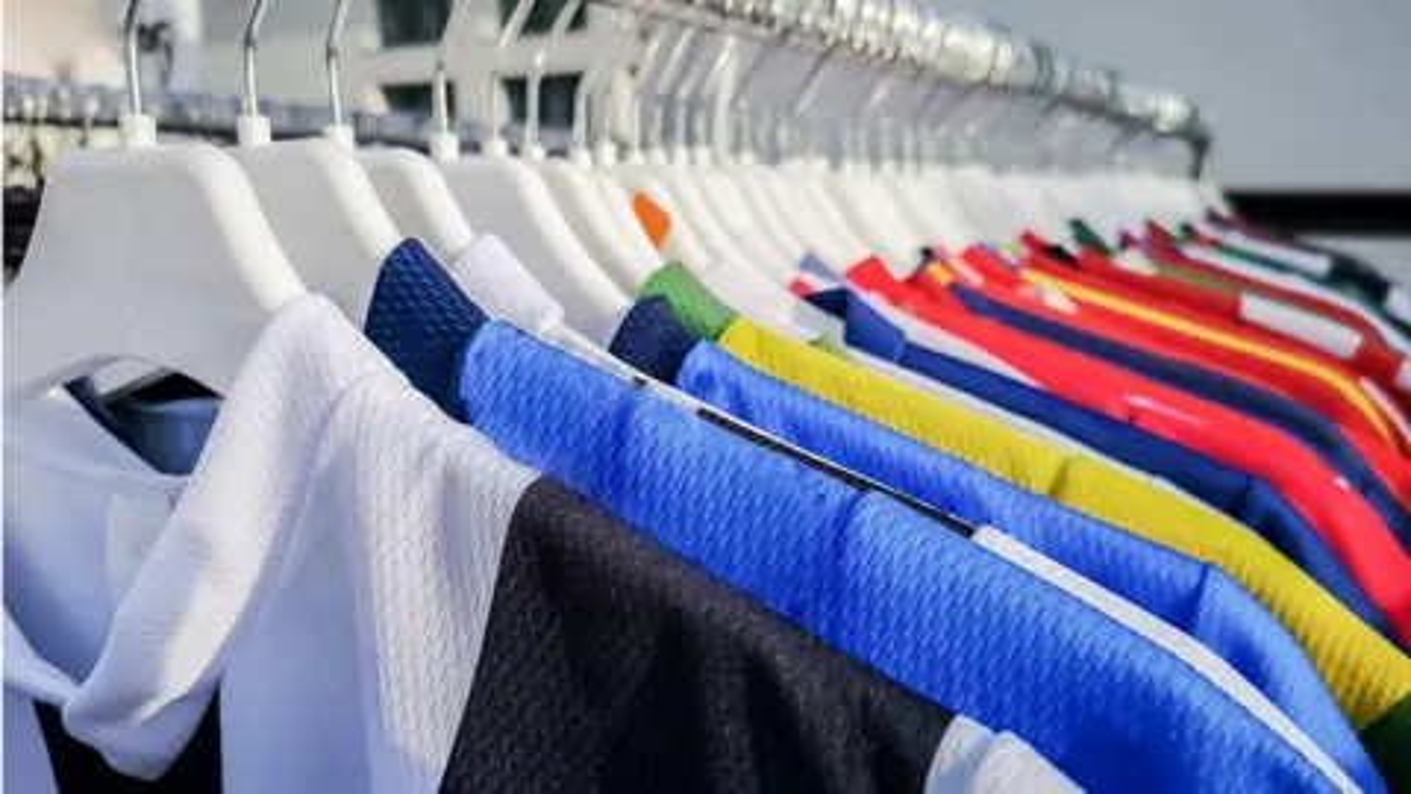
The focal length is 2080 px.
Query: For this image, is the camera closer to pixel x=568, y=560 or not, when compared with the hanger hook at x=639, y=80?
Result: yes
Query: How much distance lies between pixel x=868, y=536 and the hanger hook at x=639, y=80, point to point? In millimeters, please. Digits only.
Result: 501
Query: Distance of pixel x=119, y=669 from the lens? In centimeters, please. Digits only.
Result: 77
